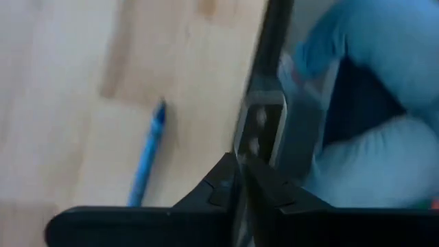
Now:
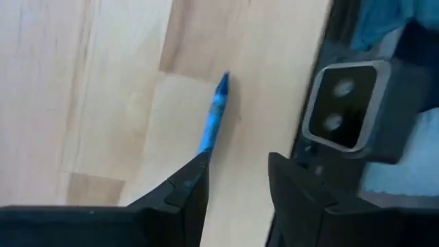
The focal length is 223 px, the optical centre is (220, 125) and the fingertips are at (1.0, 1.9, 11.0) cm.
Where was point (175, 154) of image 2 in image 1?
[112, 176]
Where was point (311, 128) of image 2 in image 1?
[240, 151]
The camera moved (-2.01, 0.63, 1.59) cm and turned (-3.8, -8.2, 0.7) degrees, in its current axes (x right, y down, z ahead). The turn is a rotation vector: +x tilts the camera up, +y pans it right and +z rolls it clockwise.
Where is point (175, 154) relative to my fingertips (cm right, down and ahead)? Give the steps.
Same point in image 1: (112, 176)
Lens distortion: small
Without the rotation = (112, 176) rotated by (3.8, 8.2, -0.7) degrees = (151, 159)
Disparity in x = 151 − 175 = -24 px
Pixels from centre = 151 − 220 = -69 px
Depth = (focal length × move right − pixels from centre × move ahead) ÷ disparity = (223 × (-2.01) − (-69) × 1.59) ÷ (-24) = (-448.23 − (-109.71)) ÷ (-24) = -338.52 ÷ (-24) = 14.1 cm
Right of the camera = (x − centre x) × depth ÷ focal length = (175 − 220) × 14.1 ÷ 223 = -2.8 cm
Down from the camera = (y − centre y) × depth ÷ focal length = (154 − 125) × 14.1 ÷ 223 = 1.8 cm
Offset = (right, down, depth) − fingertips = (-2.8, 1.8, 14.1) − (1.0, 1.9, 11.0) = (-3.8, -0.1, 3.1) cm
Between the fingers? no
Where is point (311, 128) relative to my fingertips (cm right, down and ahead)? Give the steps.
Same point in image 1: (240, 151)
Lens distortion: small
Without the rotation = (240, 151) rotated by (3.8, 8.2, -0.7) degrees = (273, 136)
Disparity in x = 273 − 311 = -38 px
Pixels from centre = 273 − 220 = 53 px
Depth = (focal length × move right − pixels from centre × move ahead) ÷ disparity = (223 × (-2.01) − 53 × 1.59) ÷ (-38) = (-448.23 − 84.27) ÷ (-38) = -532.5 ÷ (-38) = 14.0 cm
Right of the camera = (x − centre x) × depth ÷ focal length = (311 − 220) × 14.0 ÷ 223 = 5.7 cm
Down from the camera = (y − centre y) × depth ÷ focal length = (128 − 125) × 14.0 ÷ 223 = 0.2 cm
Offset = (right, down, depth) − fingertips = (5.7, 0.2, 14.0) − (1.0, 1.9, 11.0) = (4.7, -1.7, 3.0) cm
Between the fingers? no
